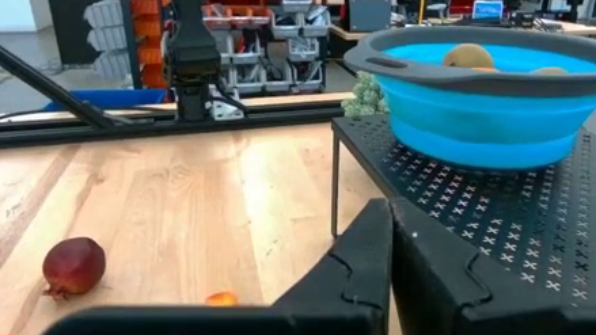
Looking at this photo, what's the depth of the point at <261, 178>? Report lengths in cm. 60.8cm
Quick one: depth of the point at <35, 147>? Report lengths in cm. 72.3cm
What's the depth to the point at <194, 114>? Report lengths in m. 0.770m
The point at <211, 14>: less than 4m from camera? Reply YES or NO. YES
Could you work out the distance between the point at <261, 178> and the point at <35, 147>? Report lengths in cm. 37.9cm
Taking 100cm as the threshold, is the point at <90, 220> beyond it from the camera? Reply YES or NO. NO
